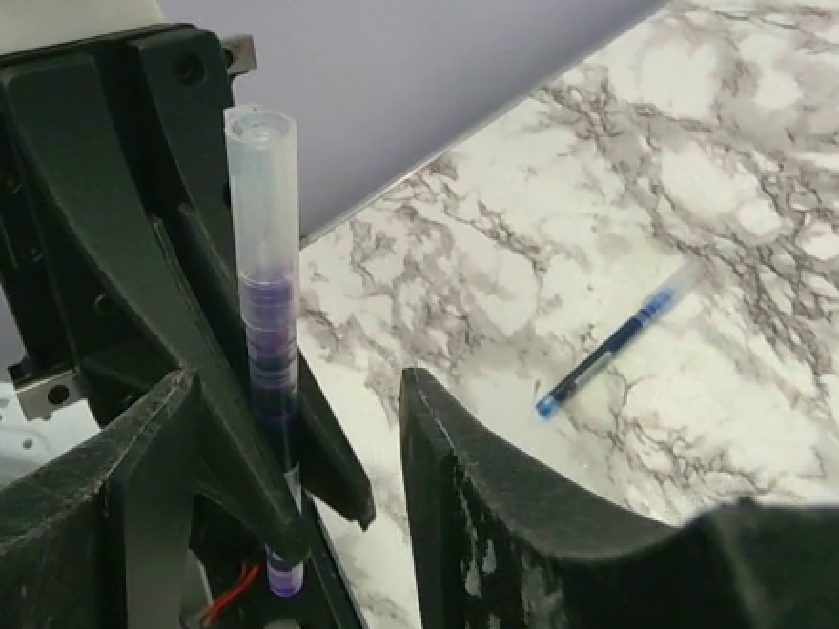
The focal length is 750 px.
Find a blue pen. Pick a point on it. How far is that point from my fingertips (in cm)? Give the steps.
Where the fingertips would meet: pixel (298, 387), depth: about 14.9 cm
Blue pen: pixel (618, 347), depth: about 47.3 cm
Forward = object depth - fingertip depth = 47.3 - 14.9 = 32.4 cm
Right of the fingertips: about 19.0 cm
Down from the fingertips: about 1.8 cm
Total distance = sqrt(forward^2 + right^2 + down^2) = sqrt(32.4^2 + 19.0^2 + 1.8^2) = 37.6 cm
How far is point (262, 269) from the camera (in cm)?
13.1
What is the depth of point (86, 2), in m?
0.183
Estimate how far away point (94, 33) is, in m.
0.184
